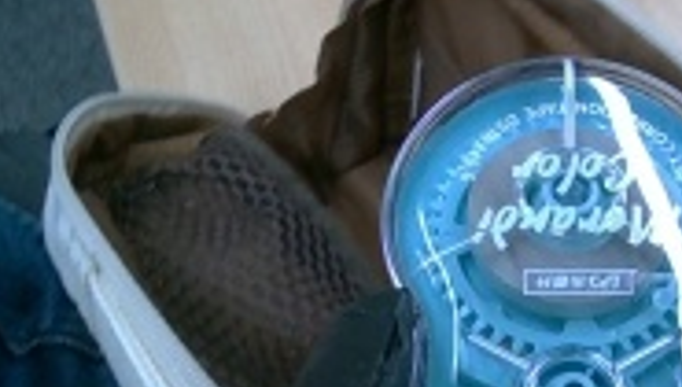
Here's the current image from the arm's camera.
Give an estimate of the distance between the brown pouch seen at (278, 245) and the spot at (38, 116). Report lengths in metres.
1.110 metres
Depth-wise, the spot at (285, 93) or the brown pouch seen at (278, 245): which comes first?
the brown pouch seen at (278, 245)
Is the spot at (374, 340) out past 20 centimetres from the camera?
no
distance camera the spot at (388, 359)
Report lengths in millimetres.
81 millimetres
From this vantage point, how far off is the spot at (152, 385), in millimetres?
141 millimetres
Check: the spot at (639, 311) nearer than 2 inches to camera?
no
